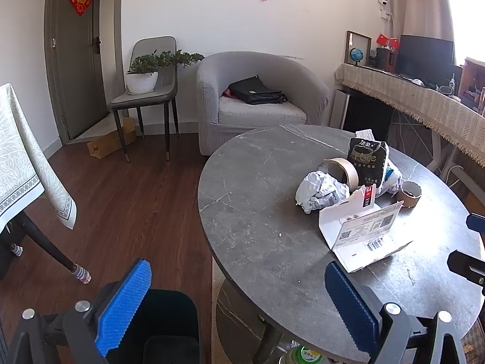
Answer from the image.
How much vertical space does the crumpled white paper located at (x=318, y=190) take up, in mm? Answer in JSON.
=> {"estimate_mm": 35}
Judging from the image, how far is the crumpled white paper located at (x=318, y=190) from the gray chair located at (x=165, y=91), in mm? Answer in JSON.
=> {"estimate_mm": 1289}
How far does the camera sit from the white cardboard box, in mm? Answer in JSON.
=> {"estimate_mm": 171}
